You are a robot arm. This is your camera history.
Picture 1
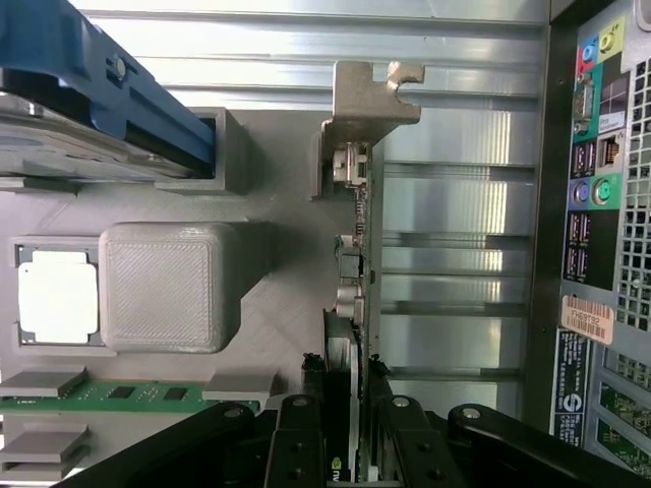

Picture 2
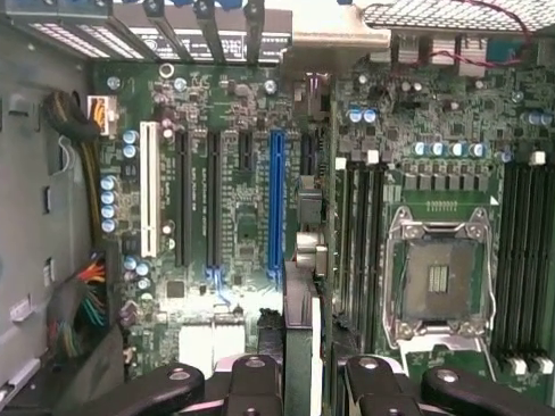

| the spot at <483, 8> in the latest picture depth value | 0.214 metres |
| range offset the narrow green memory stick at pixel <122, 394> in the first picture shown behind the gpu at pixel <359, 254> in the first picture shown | 0.072 metres |
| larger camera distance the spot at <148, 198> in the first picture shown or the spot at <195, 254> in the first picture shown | the spot at <148, 198> in the first picture shown |
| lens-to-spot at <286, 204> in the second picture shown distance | 0.301 metres |
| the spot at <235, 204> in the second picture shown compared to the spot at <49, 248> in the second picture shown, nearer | the spot at <49, 248> in the second picture shown |
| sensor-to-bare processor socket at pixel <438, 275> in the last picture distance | 0.317 metres |
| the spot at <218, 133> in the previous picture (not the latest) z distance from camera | 0.182 metres |
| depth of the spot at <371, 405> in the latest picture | 0.088 metres |
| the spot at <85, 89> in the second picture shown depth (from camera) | 0.281 metres |
